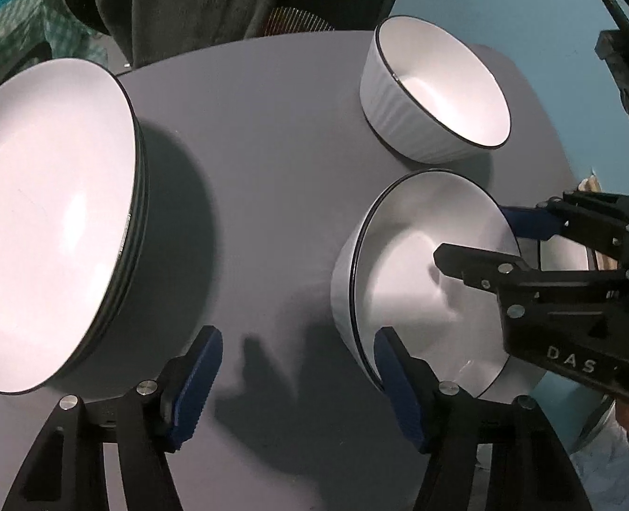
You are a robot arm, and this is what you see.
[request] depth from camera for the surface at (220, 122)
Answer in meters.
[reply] 0.153 m.
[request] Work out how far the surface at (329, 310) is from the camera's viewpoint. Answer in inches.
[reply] 6.2 in.
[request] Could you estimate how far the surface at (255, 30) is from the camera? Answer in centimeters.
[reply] 27.0 cm.
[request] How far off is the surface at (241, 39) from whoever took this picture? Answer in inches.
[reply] 11.0 in.
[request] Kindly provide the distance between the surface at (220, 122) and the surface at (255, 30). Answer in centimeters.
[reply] 22.8 cm.
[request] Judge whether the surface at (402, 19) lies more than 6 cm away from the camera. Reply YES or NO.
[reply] YES.
